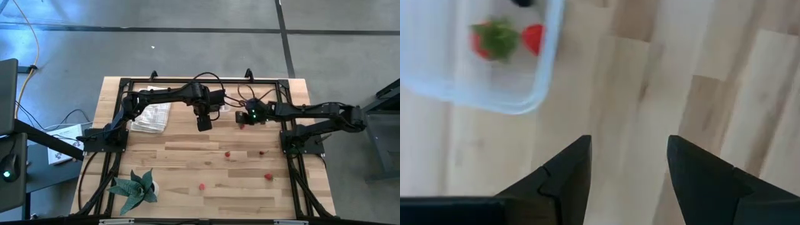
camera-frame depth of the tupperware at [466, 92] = 24 cm.
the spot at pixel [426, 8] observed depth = 23 cm.
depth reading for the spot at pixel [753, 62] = 21 cm.
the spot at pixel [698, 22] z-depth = 21 cm.
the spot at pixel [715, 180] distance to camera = 7 cm.
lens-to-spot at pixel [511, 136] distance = 25 cm.
